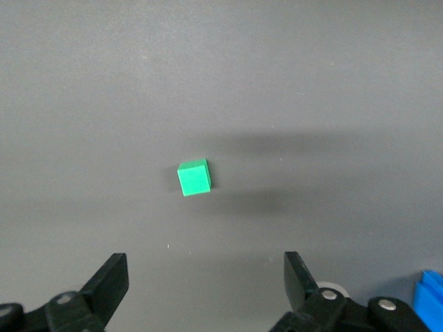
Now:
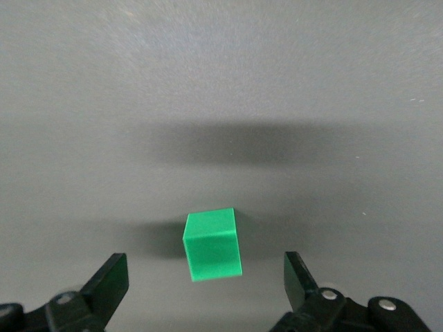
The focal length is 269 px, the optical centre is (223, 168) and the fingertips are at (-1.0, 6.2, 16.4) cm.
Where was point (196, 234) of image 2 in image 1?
[186, 168]
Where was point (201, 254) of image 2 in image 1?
[188, 180]
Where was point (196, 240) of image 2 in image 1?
[186, 171]
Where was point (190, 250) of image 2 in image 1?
[183, 177]
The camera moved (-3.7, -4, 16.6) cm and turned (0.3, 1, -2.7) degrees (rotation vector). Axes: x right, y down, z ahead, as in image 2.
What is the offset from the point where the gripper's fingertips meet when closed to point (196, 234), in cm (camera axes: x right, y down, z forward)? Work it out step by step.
Match in image 1: (186, 168)
Lens distortion: small
Corrected for the turn = (186, 168) rotated by (-0.3, -1, 2.7) degrees = (181, 168)
Parallax in y = 168 - 234 = -66 px
Pixels from centre = 168 - 168 = 0 px
Depth = (focal length * move down - pixels from centre * move ahead) / parallax = (269 * (-4) - 0 * 16.6) / (-66) = (-1076 - 0) / (-66) = -1076 / (-66) = 16.3 cm
Right of the camera = (x - centre x) * depth / focal length = (196 - 223) * 16.3 / 269 = -1.6 cm
Down from the camera = (y - centre y) * depth / focal length = (234 - 168) * 16.3 / 269 = 4.0 cm
Offset = (right, down, depth) - fingertips = (-1.6, 4.0, 16.3) - (-1.0, 6.2, 16.4) = (-0.6, -2.2, -0.1) cm
Between the fingers? no
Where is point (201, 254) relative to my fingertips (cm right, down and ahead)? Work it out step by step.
Match in image 1: (188, 180)
Lens distortion: small
Corrected for the turn = (188, 180) rotated by (-0.3, -1, 2.7) degrees = (183, 180)
Parallax in y = 180 - 254 = -74 px
Pixels from centre = 180 - 168 = 12 px
Depth = (focal length * move down - pixels from centre * move ahead) / parallax = (269 * (-4) - 12 * 16.6) / (-74) = (-1076 - 199.2) / (-74) = -1275.2 / (-74) = 17.2 cm
Right of the camera = (x - centre x) * depth / focal length = (201 - 223) * 17.2 / 269 = -1.4 cm
Down from the camera = (y - centre y) * depth / focal length = (254 - 168) * 17.2 / 269 = 5.5 cm
Offset = (right, down, depth) - fingertips = (-1.4, 5.5, 17.2) - (-1.0, 6.2, 16.4) = (-0.4, -0.7, 0.8) cm
Between the fingers? maybe
